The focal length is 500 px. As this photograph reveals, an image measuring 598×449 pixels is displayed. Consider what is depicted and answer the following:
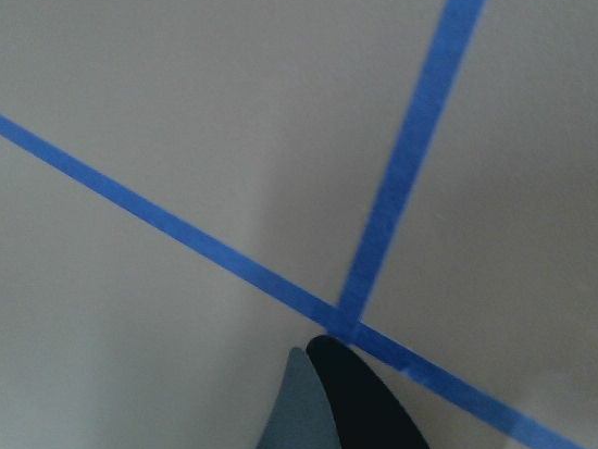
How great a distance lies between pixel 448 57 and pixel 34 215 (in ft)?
0.666

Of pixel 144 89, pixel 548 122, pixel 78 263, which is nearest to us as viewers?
pixel 548 122

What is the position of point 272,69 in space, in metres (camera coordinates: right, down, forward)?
(-0.009, -0.053, 0.171)

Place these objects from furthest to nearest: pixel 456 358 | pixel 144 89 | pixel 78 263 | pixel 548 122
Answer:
pixel 78 263
pixel 144 89
pixel 456 358
pixel 548 122

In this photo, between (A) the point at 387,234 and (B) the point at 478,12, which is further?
(A) the point at 387,234

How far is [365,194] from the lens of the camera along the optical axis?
16.7 cm

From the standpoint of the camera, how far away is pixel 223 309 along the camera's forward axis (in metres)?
0.204

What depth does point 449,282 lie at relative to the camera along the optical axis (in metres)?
0.161

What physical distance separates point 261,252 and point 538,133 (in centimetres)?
10.2

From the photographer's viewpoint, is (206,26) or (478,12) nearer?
(478,12)

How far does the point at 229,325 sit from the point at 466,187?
0.355 ft

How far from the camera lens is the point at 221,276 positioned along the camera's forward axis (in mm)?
201

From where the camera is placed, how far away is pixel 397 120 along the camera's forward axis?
156mm

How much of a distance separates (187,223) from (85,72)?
7.8 centimetres

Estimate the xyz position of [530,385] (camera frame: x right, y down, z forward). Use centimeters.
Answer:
(7.2, 5.0, 15.7)

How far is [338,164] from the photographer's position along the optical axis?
6.65 inches

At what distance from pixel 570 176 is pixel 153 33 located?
15.1cm

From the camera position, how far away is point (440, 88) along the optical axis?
0.487 ft

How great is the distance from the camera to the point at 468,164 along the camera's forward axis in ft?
0.494

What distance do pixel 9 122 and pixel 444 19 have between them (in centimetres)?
20.2

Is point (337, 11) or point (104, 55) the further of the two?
point (104, 55)

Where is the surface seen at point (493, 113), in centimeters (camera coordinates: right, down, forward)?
(5.5, -3.2, 14.4)

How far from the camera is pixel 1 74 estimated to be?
23.2 cm
